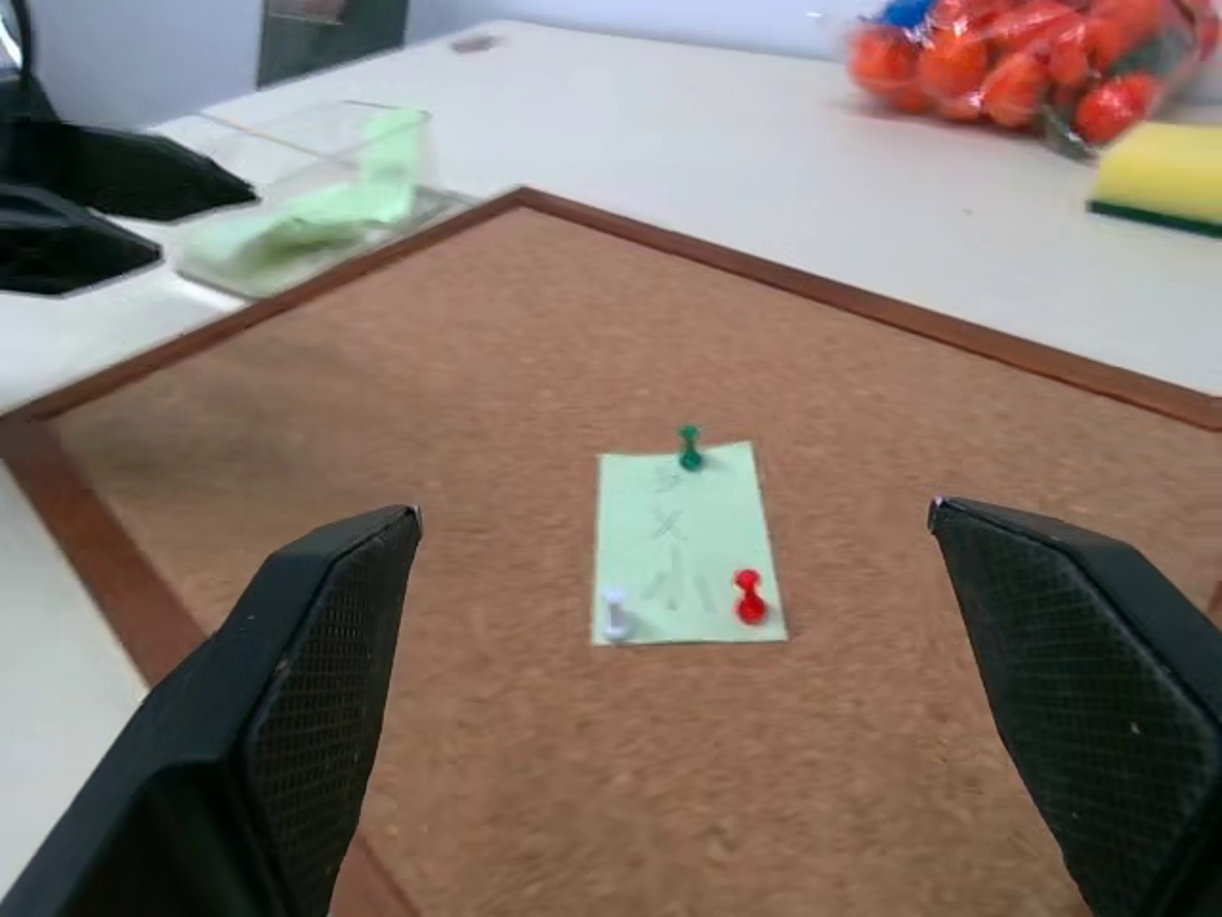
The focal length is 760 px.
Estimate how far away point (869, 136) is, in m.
0.50
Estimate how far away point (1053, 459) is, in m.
0.23
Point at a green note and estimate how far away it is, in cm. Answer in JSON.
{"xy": [680, 545], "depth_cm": 21.9}
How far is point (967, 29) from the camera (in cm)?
46.6
